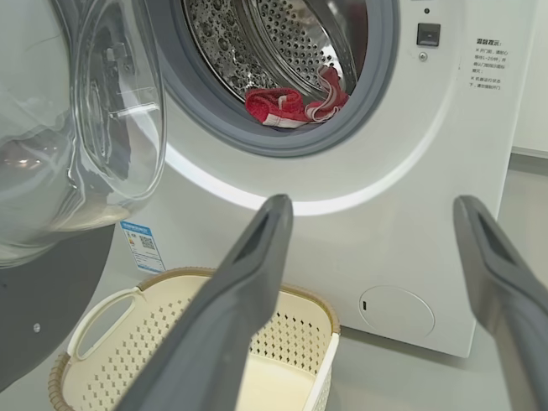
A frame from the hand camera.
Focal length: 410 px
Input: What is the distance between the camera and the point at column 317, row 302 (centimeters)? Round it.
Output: 51 centimeters.
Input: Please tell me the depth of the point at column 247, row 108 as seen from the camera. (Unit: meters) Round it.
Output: 0.56 meters.
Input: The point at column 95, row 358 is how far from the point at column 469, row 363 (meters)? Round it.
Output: 0.47 meters.
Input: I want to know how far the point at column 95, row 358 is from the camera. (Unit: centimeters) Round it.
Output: 52 centimeters.
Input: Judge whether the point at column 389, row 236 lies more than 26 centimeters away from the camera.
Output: Yes.
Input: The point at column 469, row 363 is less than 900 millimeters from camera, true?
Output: Yes.
